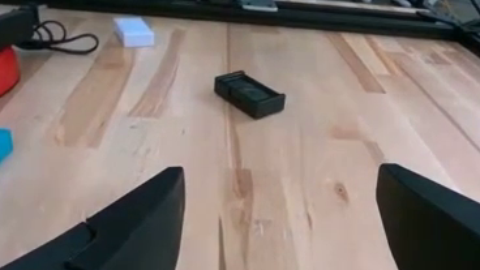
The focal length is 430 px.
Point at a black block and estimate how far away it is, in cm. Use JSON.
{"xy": [249, 93], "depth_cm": 38.3}
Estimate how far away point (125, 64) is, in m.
0.44
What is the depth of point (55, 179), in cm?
27.4
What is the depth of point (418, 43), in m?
0.60
